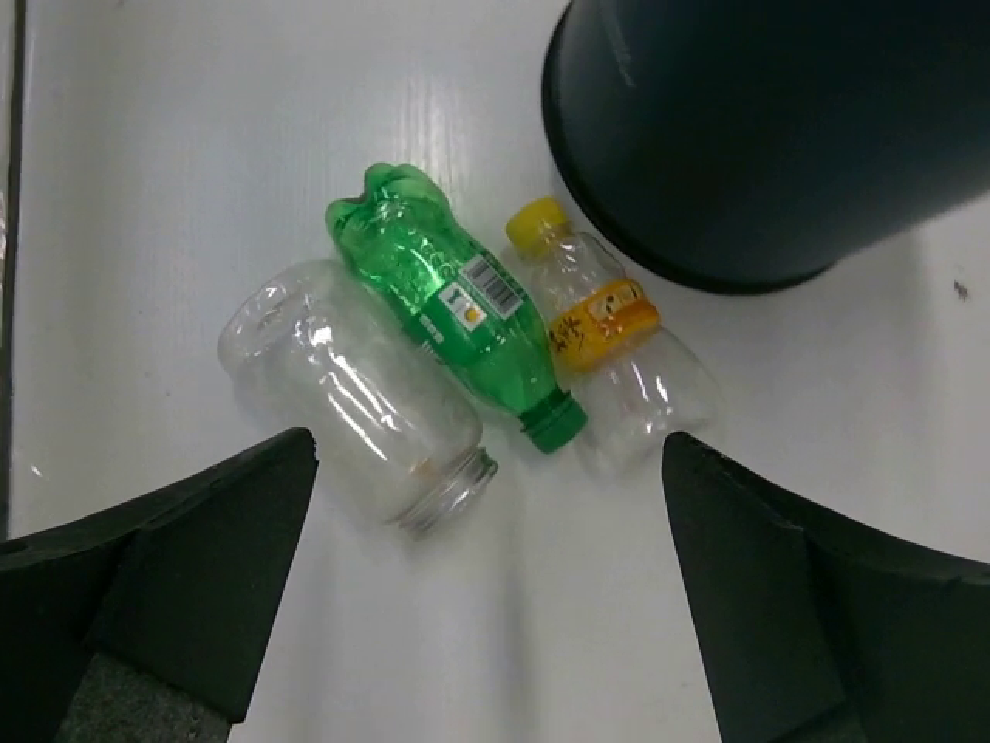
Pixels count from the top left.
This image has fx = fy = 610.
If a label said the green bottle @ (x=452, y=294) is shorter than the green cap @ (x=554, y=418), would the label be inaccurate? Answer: yes
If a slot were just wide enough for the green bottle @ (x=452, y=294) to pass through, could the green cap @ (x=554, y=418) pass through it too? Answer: yes
